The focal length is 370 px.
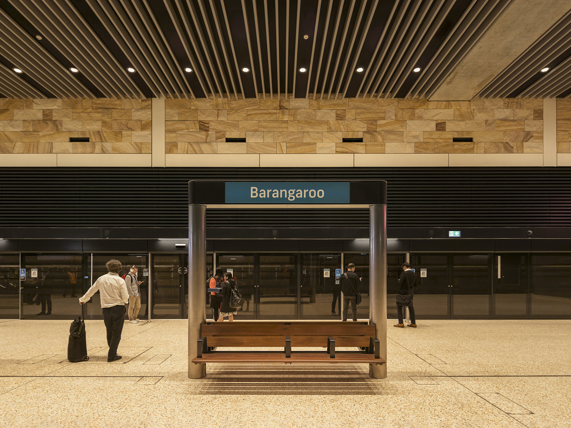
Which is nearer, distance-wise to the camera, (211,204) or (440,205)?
(211,204)

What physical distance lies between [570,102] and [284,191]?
9994 mm

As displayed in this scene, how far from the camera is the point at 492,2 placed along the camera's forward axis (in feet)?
21.4

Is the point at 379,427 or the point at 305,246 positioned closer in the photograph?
the point at 379,427

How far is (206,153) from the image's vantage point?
10602mm

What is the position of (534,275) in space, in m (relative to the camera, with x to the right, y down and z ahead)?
(7.16, 1.77, 10.27)

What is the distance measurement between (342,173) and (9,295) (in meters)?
10.0

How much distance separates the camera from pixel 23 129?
422 inches

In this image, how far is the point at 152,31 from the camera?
7.54 metres

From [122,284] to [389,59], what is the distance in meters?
7.36

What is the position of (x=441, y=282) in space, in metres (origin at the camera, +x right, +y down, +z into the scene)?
(4.45, 1.95, 10.29)

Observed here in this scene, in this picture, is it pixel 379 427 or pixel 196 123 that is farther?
pixel 196 123

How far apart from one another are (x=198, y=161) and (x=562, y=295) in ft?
36.0

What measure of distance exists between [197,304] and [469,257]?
818 centimetres

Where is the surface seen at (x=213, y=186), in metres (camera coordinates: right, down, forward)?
(-1.07, -0.41, 5.53)

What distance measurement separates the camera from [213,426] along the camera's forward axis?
3736 mm

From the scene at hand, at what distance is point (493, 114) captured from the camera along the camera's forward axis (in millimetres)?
10390

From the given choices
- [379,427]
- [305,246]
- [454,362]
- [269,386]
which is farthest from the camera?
[305,246]

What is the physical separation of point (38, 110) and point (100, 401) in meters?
9.56

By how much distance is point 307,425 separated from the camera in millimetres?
3752

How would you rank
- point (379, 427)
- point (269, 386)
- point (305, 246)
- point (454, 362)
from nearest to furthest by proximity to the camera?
point (379, 427)
point (269, 386)
point (454, 362)
point (305, 246)

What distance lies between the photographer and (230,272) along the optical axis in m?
8.86

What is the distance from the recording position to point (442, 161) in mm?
10444
